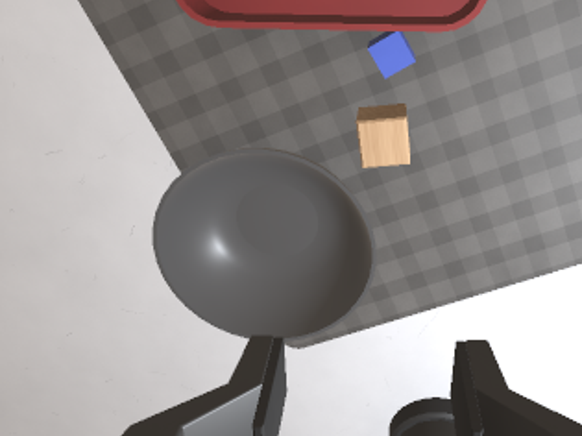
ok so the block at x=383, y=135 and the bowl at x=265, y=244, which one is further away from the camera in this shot the bowl
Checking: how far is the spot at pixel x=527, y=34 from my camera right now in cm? roughly 36.9 cm
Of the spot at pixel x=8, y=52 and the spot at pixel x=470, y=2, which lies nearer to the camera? the spot at pixel x=470, y=2
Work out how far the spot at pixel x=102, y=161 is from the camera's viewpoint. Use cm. roughly 47.1 cm
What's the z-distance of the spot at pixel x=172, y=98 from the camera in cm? roughly 43.5 cm
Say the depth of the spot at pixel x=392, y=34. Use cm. roughly 36.3 cm
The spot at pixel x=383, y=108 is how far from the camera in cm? roughly 40.2 cm
